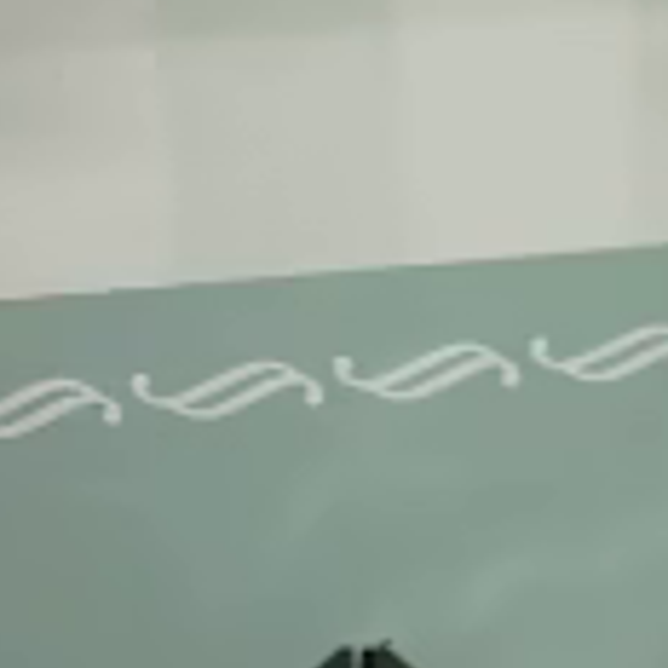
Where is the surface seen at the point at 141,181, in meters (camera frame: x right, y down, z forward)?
(-0.034, -0.027, 0.235)

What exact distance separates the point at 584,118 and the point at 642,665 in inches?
4.23

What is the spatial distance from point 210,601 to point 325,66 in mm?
101

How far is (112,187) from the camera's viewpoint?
0.235 metres

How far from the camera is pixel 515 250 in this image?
0.800 feet

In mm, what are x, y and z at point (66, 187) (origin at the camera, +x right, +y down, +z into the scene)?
(-47, -26, 234)

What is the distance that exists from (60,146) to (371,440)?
0.252ft

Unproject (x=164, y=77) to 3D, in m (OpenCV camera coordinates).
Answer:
(-0.029, -0.044, 0.233)

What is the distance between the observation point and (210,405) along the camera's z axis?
243 mm

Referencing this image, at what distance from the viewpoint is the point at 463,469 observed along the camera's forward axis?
249 millimetres

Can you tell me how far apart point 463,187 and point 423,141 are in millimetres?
11

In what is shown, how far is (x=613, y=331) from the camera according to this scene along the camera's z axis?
24.8cm

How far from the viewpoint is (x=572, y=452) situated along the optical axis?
25.1 centimetres

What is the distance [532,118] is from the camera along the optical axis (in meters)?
0.240

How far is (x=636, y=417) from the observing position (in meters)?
0.251

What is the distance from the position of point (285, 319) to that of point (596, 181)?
6.2cm

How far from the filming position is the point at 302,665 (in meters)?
0.251
